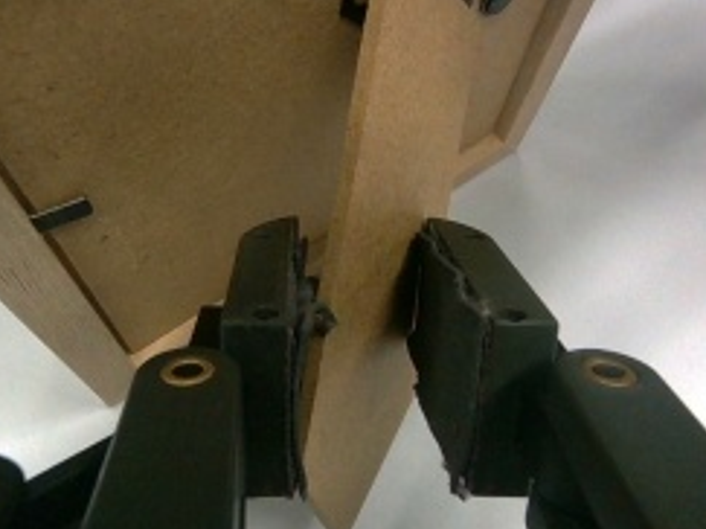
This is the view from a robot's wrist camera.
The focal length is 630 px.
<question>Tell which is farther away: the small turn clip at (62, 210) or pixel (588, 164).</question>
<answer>Pixel (588, 164) is farther.</answer>
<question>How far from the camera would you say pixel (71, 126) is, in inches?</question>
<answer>I'd say 2.7 inches.</answer>
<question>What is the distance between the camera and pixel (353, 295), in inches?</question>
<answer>The camera is 3.1 inches from pixel (353, 295).</answer>
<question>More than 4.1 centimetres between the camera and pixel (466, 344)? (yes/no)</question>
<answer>Yes</answer>
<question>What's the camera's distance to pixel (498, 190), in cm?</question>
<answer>16.5 centimetres.</answer>
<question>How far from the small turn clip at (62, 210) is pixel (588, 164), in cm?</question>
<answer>They're about 13.7 centimetres apart.</answer>
